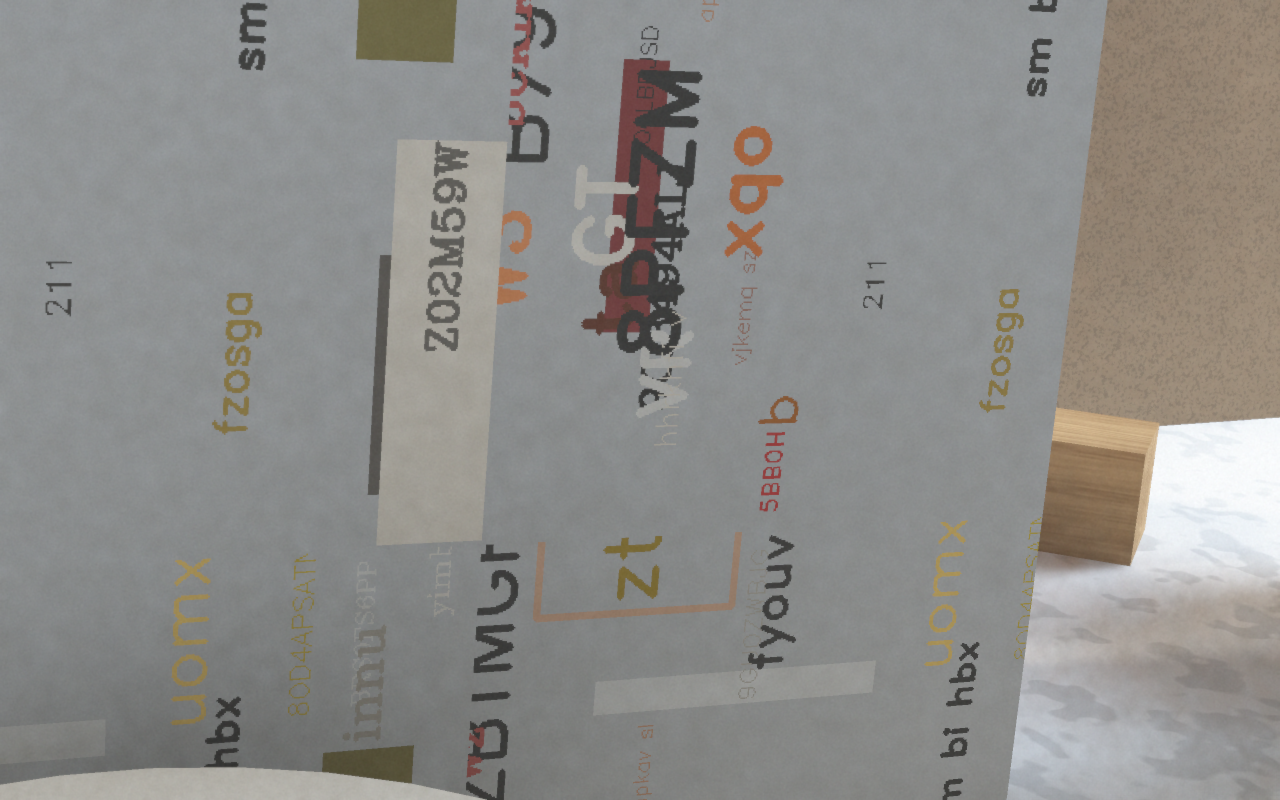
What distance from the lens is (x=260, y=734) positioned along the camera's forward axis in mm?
232

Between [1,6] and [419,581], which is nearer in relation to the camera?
[1,6]

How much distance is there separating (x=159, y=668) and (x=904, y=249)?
0.296ft

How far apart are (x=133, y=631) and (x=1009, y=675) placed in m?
0.103

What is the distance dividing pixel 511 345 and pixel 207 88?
41 mm

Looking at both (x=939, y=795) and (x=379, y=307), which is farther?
(x=939, y=795)

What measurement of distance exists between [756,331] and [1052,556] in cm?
15.6

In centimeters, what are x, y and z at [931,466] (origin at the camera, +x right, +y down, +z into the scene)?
(3.3, 0.7, 25.5)

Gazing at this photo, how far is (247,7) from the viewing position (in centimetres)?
21.3

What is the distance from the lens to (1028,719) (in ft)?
1.016

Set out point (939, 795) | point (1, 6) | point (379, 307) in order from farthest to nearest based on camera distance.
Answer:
point (939, 795), point (379, 307), point (1, 6)

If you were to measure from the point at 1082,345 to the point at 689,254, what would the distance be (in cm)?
24.2

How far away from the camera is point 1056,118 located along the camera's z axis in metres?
0.250

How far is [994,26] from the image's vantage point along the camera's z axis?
244 mm

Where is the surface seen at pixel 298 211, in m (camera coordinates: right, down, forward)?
(-0.033, -0.018, 0.220)

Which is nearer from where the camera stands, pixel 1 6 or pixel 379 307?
pixel 1 6

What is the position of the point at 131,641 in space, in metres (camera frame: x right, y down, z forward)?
(-0.050, 0.024, 0.224)

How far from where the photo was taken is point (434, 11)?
22.0 cm

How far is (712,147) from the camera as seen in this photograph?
235mm

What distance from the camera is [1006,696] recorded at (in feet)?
0.878

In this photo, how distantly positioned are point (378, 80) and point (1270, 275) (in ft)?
1.013

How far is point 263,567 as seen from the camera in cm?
22.8

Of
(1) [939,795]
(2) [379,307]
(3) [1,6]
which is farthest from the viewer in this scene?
(1) [939,795]
